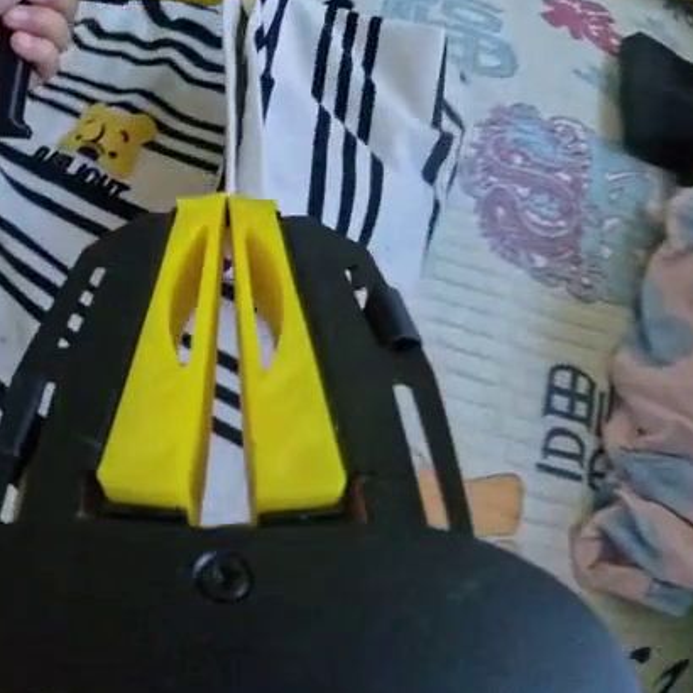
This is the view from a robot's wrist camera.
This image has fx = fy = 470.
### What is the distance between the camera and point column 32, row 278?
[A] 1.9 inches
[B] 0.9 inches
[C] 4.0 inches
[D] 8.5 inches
[D]

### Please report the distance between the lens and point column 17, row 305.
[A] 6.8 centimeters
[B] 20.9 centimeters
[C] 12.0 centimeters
[B]

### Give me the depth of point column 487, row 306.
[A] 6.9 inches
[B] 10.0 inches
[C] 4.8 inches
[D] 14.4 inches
[B]

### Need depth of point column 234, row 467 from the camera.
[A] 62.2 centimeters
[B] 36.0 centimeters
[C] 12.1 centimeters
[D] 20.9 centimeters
[D]

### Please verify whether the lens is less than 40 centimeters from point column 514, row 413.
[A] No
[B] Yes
[B]

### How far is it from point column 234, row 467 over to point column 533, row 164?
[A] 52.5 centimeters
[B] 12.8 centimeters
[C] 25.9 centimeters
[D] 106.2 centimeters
[C]

